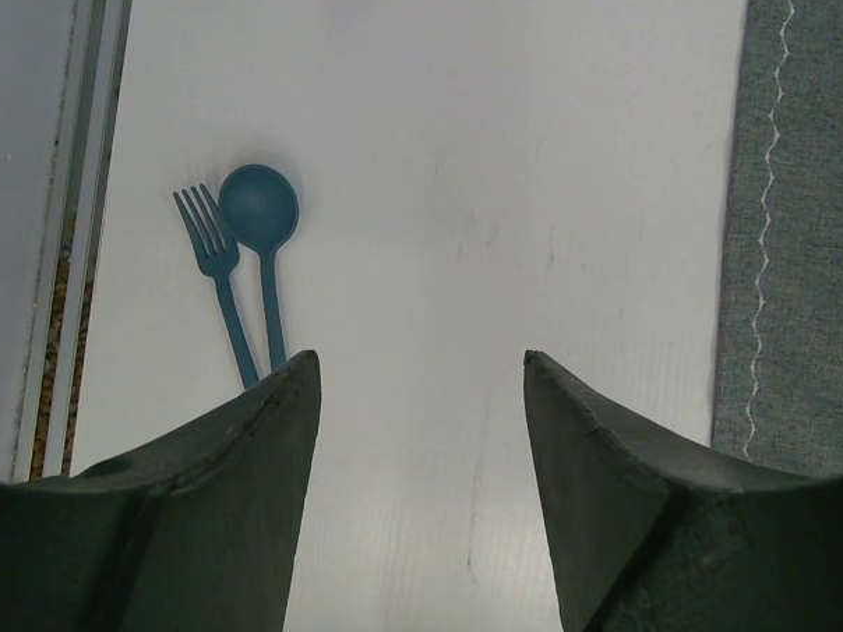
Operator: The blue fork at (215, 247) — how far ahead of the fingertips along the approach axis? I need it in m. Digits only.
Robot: 0.127
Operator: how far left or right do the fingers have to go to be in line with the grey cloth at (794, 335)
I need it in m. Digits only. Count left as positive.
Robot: -0.200
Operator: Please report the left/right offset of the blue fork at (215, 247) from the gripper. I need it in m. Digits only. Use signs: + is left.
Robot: +0.112
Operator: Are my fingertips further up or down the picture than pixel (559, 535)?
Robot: up
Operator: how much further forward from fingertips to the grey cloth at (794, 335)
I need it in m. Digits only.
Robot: 0.087
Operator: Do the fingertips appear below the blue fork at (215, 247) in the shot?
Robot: yes
